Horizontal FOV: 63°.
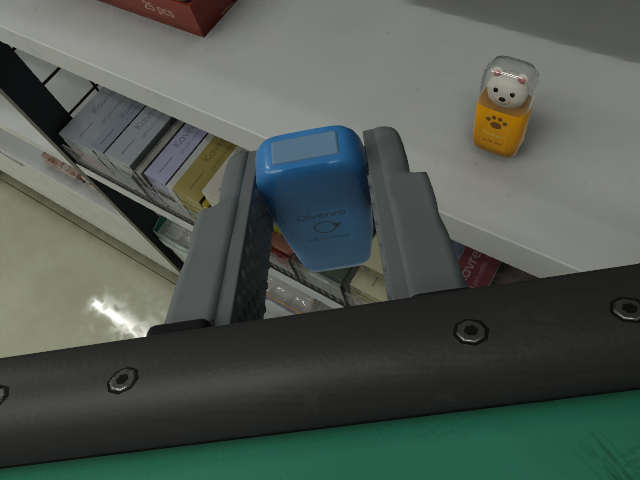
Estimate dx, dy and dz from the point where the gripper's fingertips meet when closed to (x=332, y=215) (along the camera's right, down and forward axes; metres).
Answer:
(0.005, 0.015, -0.009)

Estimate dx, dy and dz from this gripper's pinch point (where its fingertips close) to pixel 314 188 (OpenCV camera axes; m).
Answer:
(0.000, 0.009, -0.022)

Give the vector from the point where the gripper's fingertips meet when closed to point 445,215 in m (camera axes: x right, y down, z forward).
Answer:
(0.066, 0.010, 0.108)

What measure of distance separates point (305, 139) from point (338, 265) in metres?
0.06

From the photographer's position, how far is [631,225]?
9.88 inches

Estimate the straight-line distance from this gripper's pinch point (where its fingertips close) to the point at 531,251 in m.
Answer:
0.14

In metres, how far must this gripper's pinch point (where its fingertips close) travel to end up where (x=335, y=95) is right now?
0.17

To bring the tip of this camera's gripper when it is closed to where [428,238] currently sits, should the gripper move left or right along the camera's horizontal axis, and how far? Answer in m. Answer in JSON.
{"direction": "right", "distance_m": 0.024}

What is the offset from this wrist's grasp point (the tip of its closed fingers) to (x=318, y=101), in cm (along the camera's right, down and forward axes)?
(0.0, -6.2, 15.8)

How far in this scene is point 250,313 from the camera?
0.381 ft

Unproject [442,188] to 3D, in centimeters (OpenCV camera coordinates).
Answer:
(6.5, -2.7, 27.8)

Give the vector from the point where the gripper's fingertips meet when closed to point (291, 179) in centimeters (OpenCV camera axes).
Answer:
(-0.6, 0.7, -2.6)

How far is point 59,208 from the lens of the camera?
1368 mm

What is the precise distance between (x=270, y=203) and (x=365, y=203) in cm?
2.7

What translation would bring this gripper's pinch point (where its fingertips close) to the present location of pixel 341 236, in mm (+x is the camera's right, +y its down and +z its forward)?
(8, 21, 3)

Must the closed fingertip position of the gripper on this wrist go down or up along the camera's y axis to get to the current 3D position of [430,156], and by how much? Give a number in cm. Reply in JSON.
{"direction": "up", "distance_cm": 2.3}

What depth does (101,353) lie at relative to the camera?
82 millimetres

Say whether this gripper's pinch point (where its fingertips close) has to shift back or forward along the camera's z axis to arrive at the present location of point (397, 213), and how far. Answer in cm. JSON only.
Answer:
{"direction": "back", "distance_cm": 4.5}

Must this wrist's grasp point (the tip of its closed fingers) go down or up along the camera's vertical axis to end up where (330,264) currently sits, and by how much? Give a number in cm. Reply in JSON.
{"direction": "down", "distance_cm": 3.1}

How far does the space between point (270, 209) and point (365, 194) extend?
0.03 meters
